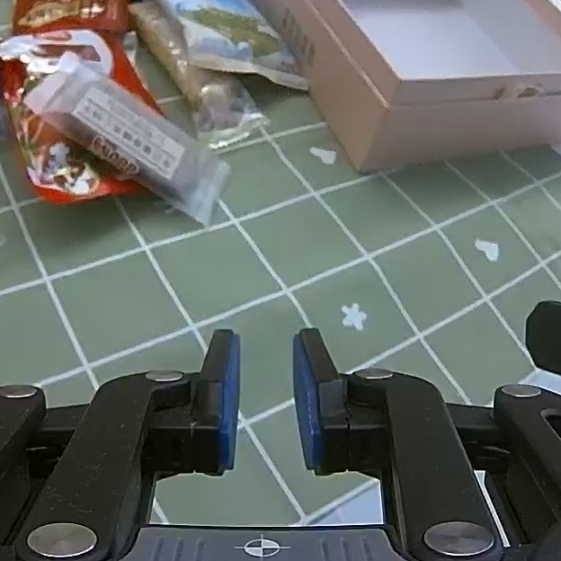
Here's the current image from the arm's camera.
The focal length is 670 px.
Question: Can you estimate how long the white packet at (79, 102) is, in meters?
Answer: 0.106

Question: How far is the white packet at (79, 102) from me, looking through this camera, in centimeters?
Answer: 31.8

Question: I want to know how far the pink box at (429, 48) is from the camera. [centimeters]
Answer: 49.5

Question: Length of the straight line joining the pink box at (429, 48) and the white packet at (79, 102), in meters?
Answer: 0.287

